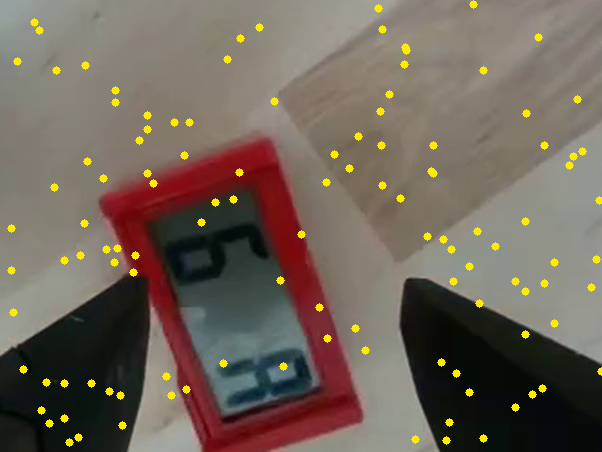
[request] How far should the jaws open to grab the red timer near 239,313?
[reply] Roughly 3.3 cm.
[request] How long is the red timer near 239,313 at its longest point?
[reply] Maybe 6.1 cm.
